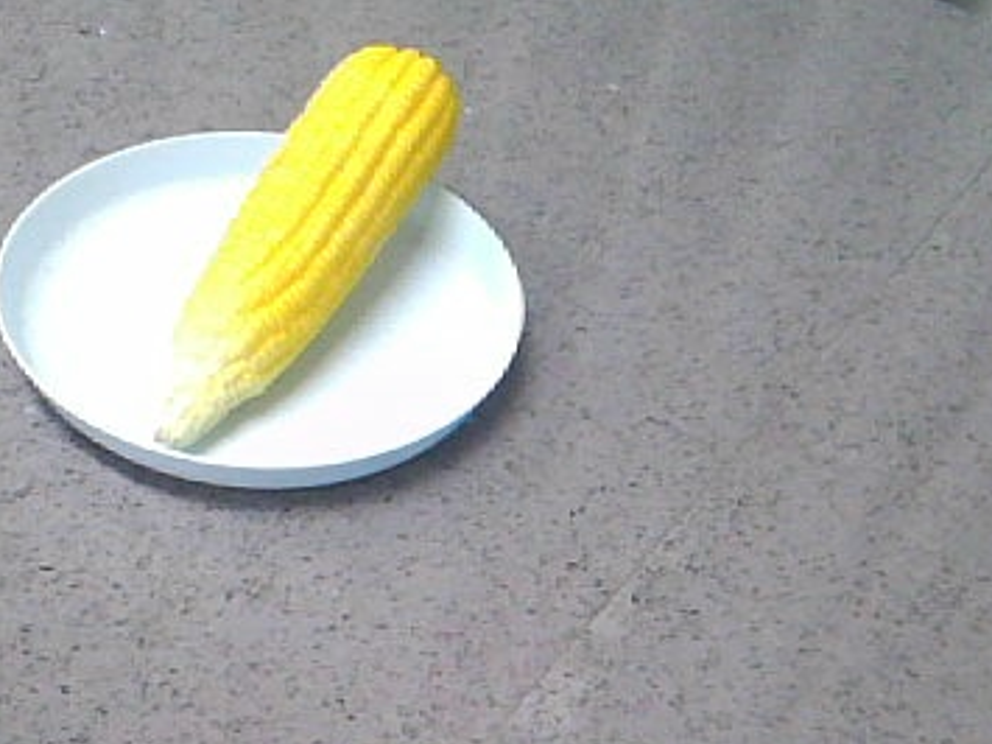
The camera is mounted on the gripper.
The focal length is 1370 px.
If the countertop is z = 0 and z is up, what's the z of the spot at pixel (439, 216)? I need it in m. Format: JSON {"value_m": 0.015}
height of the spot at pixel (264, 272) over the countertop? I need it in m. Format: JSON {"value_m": 0.042}
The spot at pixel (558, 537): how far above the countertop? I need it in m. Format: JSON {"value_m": 0.000}
